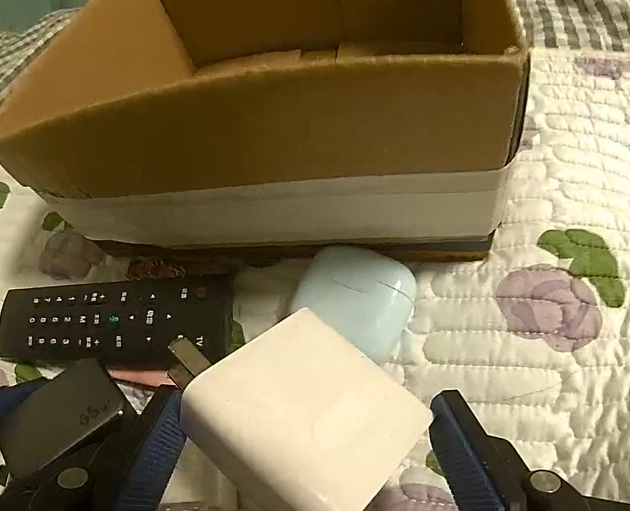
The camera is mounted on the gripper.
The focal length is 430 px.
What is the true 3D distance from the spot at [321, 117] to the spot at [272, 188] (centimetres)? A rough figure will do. It comes to 4 centimetres.
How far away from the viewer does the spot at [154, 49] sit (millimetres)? About 261 millimetres from the camera.
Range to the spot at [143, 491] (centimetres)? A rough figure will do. It's about 7 centimetres away.
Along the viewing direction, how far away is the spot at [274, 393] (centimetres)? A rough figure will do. It's about 9 centimetres away.
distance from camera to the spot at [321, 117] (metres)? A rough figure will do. I'd say 0.12 metres.
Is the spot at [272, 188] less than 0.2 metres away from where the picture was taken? yep
